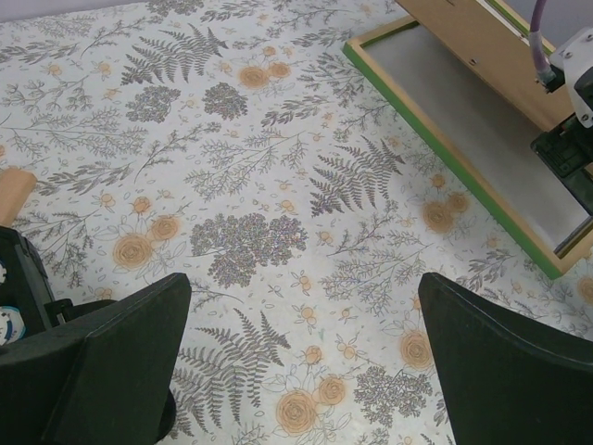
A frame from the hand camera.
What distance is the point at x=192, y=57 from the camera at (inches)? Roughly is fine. 22 in
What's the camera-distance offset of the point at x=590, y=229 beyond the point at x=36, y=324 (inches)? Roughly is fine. 7 in
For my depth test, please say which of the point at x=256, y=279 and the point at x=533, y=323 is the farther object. The point at x=256, y=279
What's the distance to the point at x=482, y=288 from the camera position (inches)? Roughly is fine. 19 in
